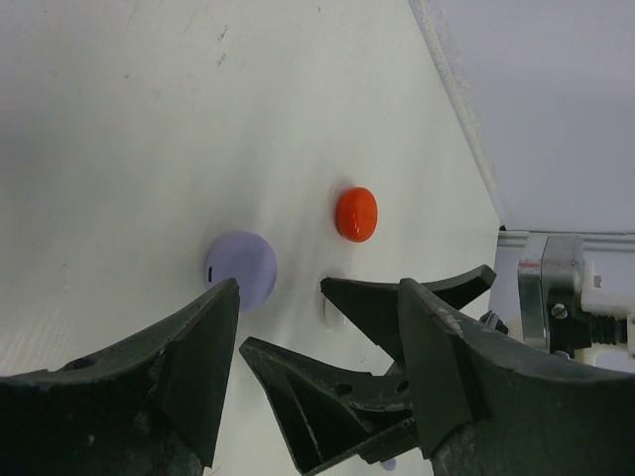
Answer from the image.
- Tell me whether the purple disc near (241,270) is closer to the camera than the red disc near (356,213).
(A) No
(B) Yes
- (B) Yes
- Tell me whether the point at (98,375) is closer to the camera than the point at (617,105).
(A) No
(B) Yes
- (B) Yes
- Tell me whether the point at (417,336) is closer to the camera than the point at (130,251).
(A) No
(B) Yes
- (B) Yes
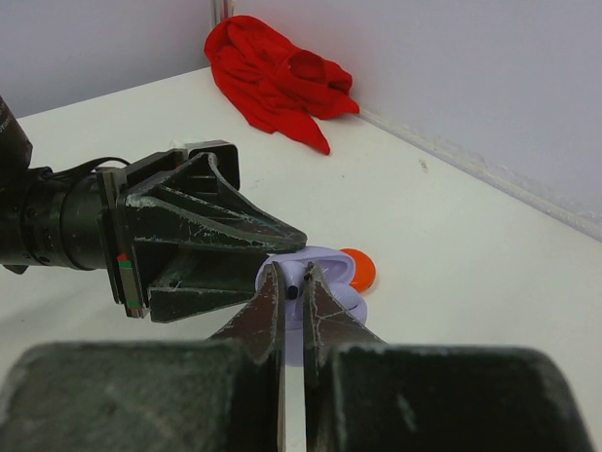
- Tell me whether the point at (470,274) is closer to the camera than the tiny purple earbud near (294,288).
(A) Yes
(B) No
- (B) No
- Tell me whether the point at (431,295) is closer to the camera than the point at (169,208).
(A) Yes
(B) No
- (B) No
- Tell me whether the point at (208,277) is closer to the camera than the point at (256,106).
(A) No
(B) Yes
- (B) Yes
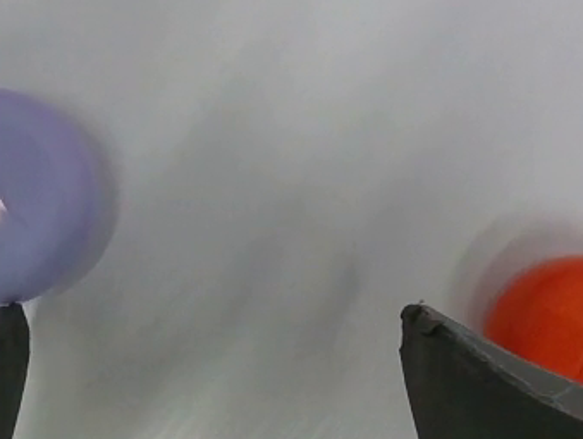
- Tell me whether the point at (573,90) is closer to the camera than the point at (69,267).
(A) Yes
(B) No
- (B) No
